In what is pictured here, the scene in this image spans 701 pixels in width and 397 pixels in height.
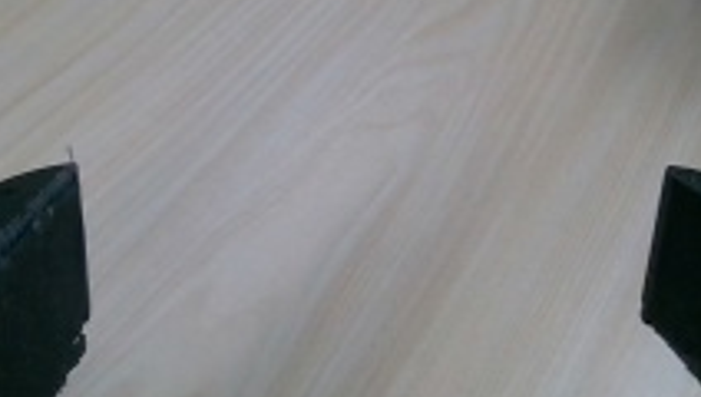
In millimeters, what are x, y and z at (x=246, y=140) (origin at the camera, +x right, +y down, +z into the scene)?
(-42, -23, 284)

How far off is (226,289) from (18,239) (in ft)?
0.59

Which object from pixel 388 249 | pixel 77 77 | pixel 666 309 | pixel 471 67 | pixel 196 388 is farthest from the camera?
pixel 471 67

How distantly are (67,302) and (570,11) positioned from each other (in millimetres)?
303

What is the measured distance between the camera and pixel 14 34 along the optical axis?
0.976ft

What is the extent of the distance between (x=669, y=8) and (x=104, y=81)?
0.863 ft

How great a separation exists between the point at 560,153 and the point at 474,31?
2.76 inches

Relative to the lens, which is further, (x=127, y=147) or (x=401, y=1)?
(x=401, y=1)

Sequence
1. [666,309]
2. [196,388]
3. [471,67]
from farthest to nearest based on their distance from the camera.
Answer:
1. [471,67]
2. [196,388]
3. [666,309]

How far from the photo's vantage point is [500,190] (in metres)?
0.28

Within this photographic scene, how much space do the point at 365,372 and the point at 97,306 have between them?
0.310ft

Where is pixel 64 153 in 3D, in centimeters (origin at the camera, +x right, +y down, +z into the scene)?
(-11.2, -1.7, 27.2)

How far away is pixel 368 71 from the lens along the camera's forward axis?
30.8cm

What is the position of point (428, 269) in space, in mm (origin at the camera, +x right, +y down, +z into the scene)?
(28, 26, 266)

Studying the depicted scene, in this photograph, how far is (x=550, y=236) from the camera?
277 millimetres

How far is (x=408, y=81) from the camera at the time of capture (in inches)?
12.11

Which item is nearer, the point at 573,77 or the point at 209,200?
the point at 209,200

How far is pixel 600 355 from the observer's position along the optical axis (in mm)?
256

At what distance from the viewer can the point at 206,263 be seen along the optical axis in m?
0.26

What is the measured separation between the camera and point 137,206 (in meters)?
0.27

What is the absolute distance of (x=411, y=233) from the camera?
272 millimetres

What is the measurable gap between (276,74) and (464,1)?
9.9 cm
